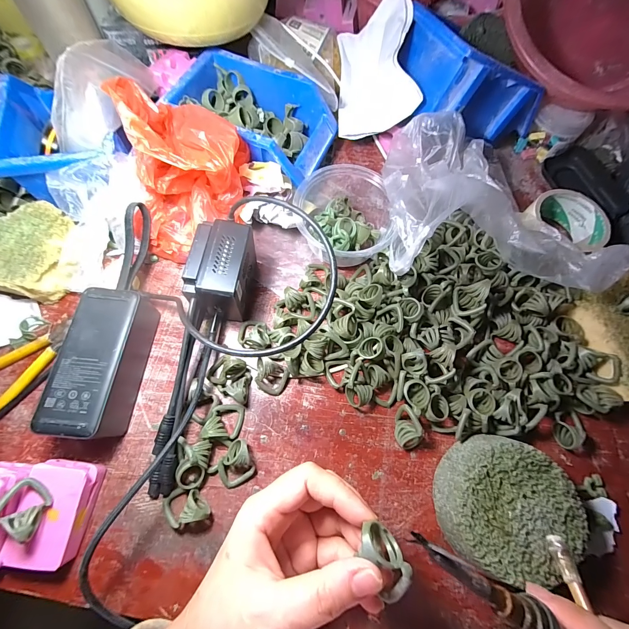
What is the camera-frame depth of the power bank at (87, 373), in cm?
28.4
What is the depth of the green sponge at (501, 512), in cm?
26.3
